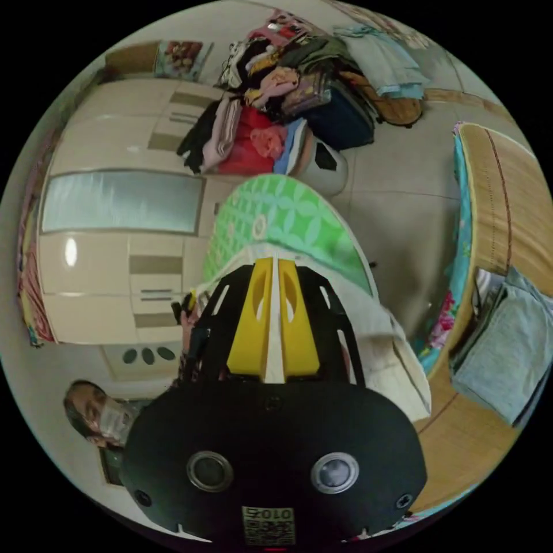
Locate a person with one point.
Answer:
[98,415]

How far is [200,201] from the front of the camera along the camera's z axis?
4.229 feet

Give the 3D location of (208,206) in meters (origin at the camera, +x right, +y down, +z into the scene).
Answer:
(-0.635, -0.710, 1.340)

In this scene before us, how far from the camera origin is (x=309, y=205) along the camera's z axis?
328 mm

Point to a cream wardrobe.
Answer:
(115,241)

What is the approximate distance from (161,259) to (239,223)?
1070mm

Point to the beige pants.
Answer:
(383, 351)

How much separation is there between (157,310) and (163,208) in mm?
966

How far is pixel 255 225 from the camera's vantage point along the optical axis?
20.62 inches

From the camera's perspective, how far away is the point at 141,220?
1047 millimetres

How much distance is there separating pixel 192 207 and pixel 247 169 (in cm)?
60.8

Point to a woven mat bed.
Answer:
(507, 219)

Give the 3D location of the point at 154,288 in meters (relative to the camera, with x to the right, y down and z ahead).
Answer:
(-1.151, 0.061, 1.270)

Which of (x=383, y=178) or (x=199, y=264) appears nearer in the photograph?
(x=383, y=178)

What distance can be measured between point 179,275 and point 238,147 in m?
1.208

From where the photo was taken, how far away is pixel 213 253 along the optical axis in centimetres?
100.7

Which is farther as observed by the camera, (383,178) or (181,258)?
(181,258)

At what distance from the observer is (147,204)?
40.78 inches

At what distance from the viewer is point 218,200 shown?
4.505ft

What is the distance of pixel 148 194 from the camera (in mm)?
1014
